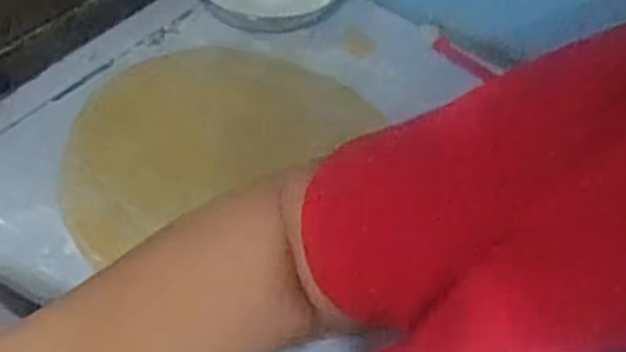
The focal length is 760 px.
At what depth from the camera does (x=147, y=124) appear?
3.221ft

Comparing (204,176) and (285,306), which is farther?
(204,176)

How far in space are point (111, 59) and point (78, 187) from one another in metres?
0.290

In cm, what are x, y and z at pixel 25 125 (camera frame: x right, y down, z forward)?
(-39.6, -7.0, 100.4)

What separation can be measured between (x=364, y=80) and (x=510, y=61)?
0.247m

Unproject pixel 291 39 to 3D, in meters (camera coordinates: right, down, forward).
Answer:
(-0.038, -0.214, 1.200)

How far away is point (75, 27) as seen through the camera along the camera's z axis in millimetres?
1096

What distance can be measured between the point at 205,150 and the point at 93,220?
0.194 metres

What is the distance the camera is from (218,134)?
1.021 meters

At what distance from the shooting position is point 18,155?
967 millimetres

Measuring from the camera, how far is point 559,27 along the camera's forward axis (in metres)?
1.191

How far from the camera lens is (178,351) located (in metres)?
0.386

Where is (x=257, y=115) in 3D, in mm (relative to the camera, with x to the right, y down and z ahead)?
(-82, -85, 1074)

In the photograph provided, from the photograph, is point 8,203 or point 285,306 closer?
point 285,306

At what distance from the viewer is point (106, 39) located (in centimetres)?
111.9

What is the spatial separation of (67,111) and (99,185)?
195 millimetres

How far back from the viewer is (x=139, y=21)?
1.184 meters

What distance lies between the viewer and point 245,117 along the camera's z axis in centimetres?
106.2

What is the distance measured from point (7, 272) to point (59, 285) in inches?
2.44

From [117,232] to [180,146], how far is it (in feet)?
0.551
